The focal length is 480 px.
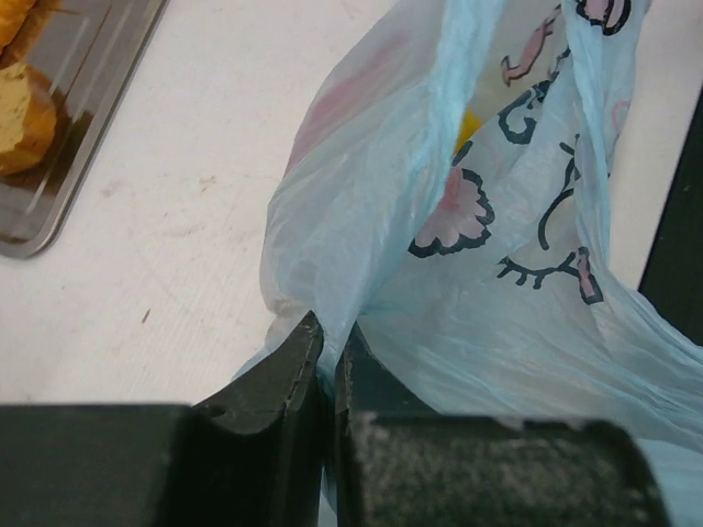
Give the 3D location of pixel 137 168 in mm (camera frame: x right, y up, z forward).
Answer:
(-198, 88, 439)

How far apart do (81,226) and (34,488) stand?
1.530 ft

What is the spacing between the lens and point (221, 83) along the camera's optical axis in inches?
17.51

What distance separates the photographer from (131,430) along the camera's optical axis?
0.032 m

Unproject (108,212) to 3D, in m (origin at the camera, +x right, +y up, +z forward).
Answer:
(-0.223, 0.047, 0.432)

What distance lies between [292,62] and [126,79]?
0.559 feet

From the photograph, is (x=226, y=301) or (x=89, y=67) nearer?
(x=226, y=301)

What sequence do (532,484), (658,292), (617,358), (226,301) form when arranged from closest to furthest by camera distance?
(532,484), (617,358), (658,292), (226,301)

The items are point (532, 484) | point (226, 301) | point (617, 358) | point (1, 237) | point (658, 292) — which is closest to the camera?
point (532, 484)

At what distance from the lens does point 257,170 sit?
16.28 inches

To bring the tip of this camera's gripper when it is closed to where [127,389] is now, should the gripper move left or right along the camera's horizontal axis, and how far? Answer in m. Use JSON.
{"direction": "left", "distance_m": 0.177}

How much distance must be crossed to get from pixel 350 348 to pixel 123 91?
461 mm

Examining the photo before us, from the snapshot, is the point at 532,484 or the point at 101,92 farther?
the point at 101,92

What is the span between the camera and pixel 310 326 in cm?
12.7

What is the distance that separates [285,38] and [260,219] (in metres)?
0.178

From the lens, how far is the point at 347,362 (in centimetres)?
9.9

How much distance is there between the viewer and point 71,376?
397 mm

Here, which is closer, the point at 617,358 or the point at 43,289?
the point at 617,358

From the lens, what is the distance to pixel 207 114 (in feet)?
1.440

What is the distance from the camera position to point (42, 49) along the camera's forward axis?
502mm

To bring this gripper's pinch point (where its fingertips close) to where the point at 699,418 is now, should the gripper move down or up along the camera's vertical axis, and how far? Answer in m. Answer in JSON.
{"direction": "down", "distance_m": 0.073}

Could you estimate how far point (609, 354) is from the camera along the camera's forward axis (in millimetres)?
278

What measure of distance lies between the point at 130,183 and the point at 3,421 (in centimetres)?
44.9

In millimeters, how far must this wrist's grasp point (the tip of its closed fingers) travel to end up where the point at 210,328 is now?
261

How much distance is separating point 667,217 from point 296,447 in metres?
0.358

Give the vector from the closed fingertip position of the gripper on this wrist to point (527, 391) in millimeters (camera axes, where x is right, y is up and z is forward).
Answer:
(108, -55, 124)

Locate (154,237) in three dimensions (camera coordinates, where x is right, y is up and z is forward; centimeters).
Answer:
(-17.3, 2.3, 41.6)
